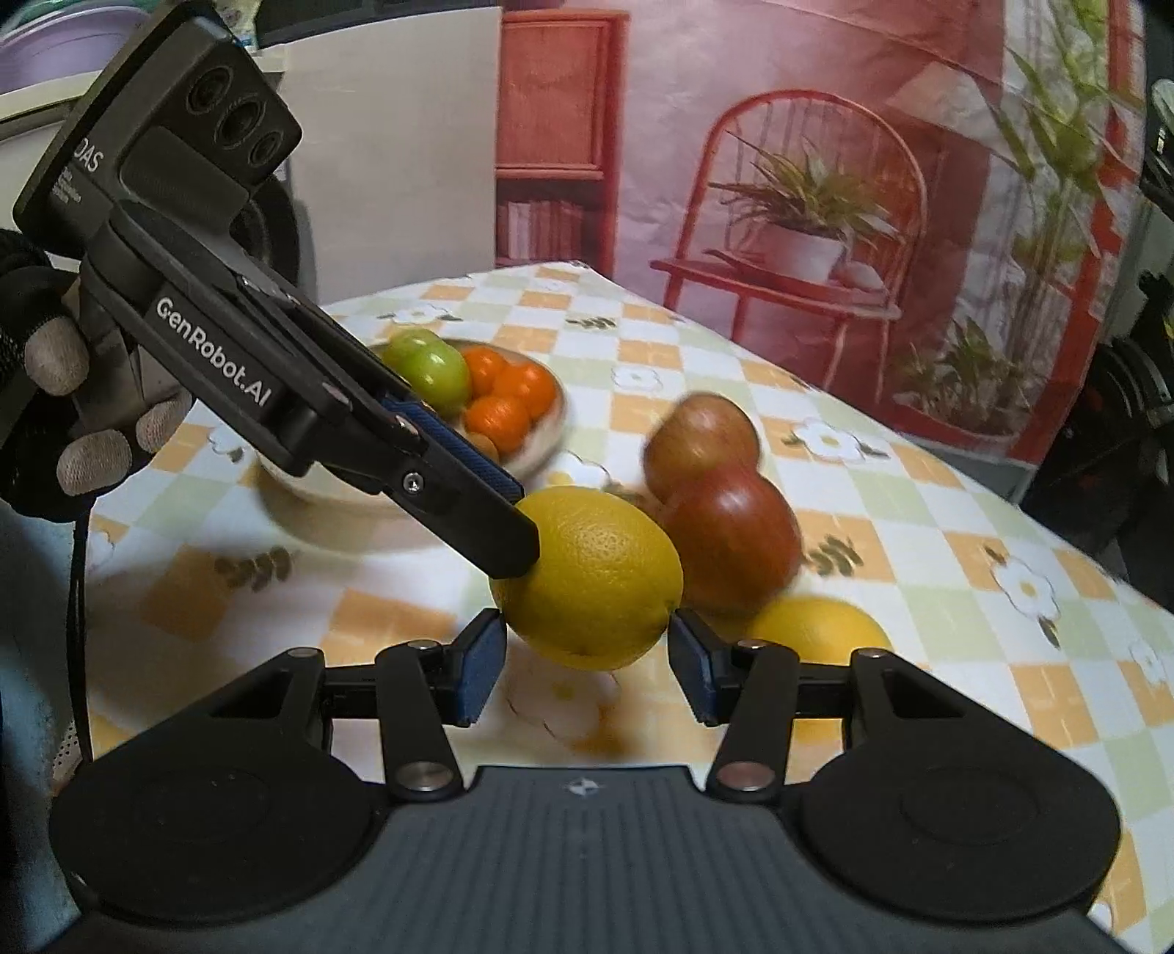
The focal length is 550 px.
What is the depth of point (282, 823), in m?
0.04
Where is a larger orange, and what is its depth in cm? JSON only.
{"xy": [527, 382], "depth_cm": 32.7}
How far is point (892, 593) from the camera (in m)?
0.25
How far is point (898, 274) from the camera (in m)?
0.79
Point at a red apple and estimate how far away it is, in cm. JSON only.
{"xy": [731, 528], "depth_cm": 20.7}
